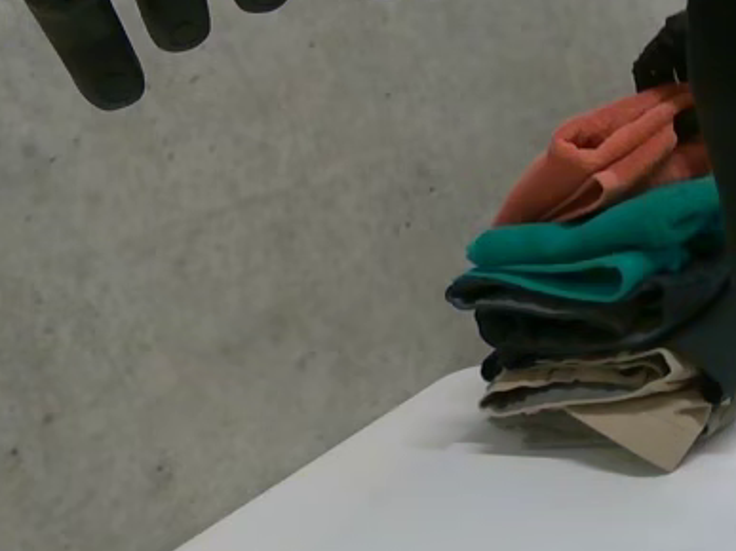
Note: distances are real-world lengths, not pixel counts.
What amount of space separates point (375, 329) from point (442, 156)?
28.6 centimetres

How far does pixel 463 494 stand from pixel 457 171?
575 mm

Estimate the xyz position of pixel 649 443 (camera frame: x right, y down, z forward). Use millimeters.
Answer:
(206, 123, 537)

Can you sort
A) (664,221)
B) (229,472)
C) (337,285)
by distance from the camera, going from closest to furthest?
(664,221)
(229,472)
(337,285)

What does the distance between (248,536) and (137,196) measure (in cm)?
34.8

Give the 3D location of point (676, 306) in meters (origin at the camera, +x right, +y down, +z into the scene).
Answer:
(0.223, 0.023, 0.530)

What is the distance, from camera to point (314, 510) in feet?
2.311

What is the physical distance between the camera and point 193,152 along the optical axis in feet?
2.641

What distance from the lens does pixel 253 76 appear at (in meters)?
0.868

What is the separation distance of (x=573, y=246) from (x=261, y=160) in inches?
16.65

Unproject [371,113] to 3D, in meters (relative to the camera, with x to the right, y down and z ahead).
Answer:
(0.006, -0.215, 0.986)

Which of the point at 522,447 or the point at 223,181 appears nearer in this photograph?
the point at 522,447

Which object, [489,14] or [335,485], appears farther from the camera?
[489,14]

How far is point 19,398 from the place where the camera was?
0.663 m

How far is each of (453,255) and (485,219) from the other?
0.323 feet

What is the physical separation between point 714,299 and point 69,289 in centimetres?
55.7

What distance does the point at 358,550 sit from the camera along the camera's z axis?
0.592 m

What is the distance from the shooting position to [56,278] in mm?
696

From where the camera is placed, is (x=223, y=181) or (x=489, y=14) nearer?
(x=223, y=181)

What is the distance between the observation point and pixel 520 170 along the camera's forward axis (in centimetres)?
118.8

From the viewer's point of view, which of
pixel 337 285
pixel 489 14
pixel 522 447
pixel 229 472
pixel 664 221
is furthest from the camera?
pixel 489 14

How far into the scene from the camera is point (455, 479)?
0.659 metres

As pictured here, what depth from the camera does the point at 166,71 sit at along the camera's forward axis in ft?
2.608
